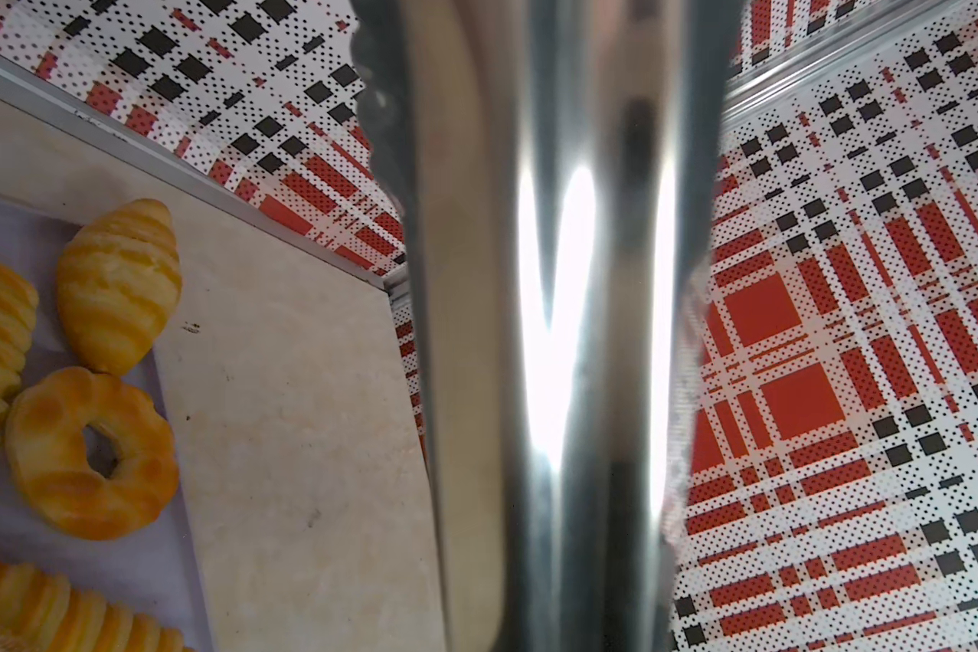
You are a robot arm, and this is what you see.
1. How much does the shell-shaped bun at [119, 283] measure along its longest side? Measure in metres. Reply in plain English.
I'd say 0.106 meters.
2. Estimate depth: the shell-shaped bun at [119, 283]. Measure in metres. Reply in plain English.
Maybe 0.351 meters.
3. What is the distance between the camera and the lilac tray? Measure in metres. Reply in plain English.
Depth: 0.345 meters.
